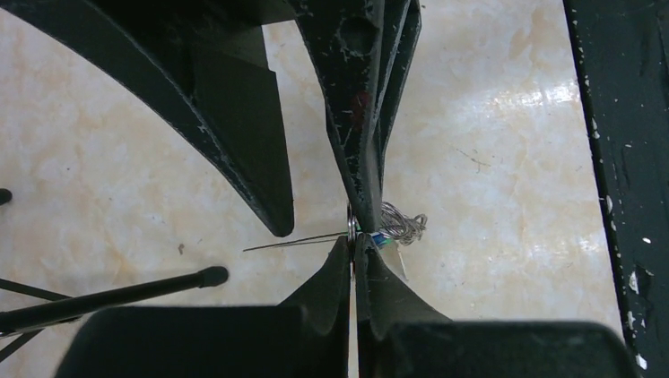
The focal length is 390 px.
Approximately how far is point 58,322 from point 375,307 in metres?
0.289

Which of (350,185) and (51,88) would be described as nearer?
(350,185)

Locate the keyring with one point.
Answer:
(352, 232)

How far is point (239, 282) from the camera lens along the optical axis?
0.370 m

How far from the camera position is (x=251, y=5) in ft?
0.417

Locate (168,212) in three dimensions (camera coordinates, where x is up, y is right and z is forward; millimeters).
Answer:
(-24, -165, 395)

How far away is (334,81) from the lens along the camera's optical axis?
89 mm

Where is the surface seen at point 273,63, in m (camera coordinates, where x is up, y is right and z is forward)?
(0.124, -0.059, 0.386)

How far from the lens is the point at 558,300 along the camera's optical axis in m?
0.306

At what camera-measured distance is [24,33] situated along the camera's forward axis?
0.461m

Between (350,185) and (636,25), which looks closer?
(350,185)

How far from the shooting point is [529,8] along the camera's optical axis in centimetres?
33.6

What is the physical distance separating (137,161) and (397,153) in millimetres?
266

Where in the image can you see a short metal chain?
(404, 224)

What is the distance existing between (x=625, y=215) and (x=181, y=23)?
0.347 m

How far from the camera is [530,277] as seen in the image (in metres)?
0.313

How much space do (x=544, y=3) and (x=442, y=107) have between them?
0.130 meters

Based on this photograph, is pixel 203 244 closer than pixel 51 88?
Yes

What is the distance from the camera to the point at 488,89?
1.106 ft
